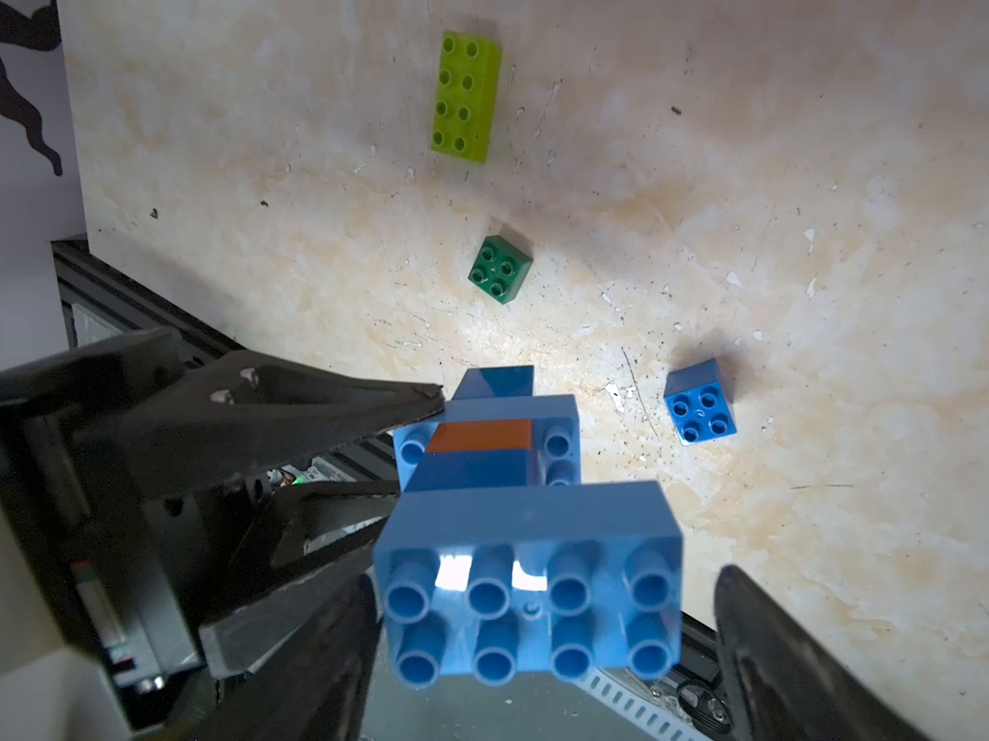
> lateral delta fingertips to the lime brick @ x=468, y=70
48 millimetres to the left.
> From the wrist camera's point of view, how high or low is the lime brick @ x=468, y=70 relative to the gripper's aim?
120 millimetres up.
> In the approach direction, what's the distance between the fingertips and the lime brick @ x=468, y=70?
232 millimetres.
